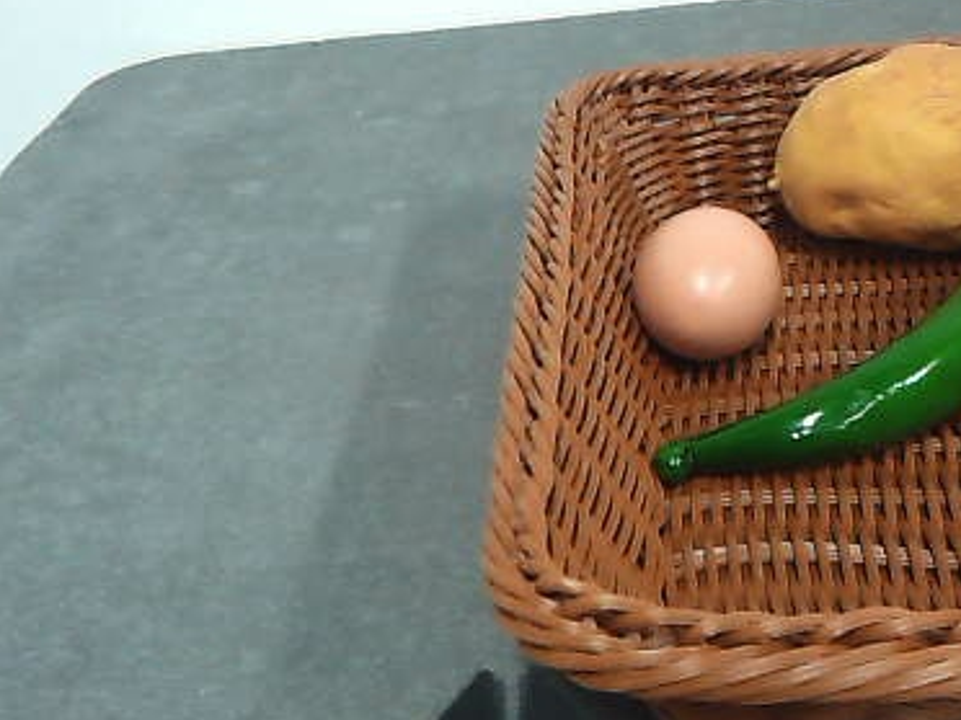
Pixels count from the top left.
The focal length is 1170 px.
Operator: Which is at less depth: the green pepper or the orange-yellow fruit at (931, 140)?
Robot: the green pepper
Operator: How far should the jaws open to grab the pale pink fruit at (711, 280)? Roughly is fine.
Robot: ~4 cm
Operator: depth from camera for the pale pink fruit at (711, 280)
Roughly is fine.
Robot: ~33 cm
